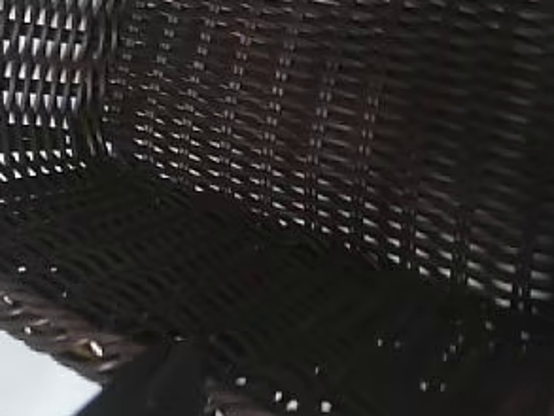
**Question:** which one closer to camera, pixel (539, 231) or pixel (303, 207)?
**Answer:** Pixel (539, 231)

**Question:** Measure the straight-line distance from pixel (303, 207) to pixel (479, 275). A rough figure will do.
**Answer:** Approx. 3 inches

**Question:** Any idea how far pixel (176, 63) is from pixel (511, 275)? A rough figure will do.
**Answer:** Approx. 7 inches

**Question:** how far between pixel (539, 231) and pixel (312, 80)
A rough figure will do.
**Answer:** Approx. 4 inches

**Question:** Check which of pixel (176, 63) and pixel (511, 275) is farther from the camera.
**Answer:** Pixel (176, 63)

